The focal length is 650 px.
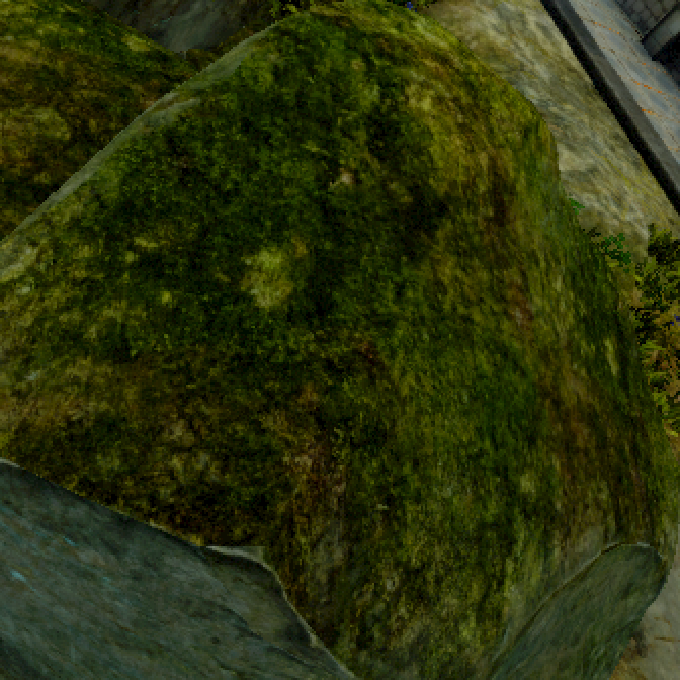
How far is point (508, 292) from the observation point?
3.18 meters

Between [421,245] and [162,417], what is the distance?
131cm

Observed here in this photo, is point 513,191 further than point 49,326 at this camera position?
Yes

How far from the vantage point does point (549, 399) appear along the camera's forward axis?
3.33m

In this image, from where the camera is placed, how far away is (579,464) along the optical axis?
352 centimetres

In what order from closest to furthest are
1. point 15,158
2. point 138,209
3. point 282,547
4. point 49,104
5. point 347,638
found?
point 282,547 < point 347,638 < point 138,209 < point 15,158 < point 49,104

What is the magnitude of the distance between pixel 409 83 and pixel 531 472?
1.99 m

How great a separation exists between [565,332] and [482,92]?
56.6 inches

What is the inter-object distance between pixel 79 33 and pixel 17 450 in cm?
332

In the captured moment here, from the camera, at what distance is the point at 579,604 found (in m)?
3.85

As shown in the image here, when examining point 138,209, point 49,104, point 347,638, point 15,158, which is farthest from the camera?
point 49,104

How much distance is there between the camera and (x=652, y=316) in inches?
331

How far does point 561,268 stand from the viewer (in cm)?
392

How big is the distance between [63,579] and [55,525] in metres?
0.29

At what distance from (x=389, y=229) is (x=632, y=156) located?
445 inches

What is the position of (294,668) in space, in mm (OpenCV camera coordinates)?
(-165, 1232, 2473)

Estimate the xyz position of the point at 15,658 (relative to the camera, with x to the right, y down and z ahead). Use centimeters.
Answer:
(-150, 148, 312)

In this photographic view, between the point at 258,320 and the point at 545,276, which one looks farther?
the point at 545,276

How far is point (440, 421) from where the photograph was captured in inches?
105

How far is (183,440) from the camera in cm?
227

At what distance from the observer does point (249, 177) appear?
2.76m

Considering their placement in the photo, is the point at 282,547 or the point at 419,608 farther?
the point at 419,608

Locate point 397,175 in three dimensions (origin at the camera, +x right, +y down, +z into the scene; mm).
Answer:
(269, -755, 2928)
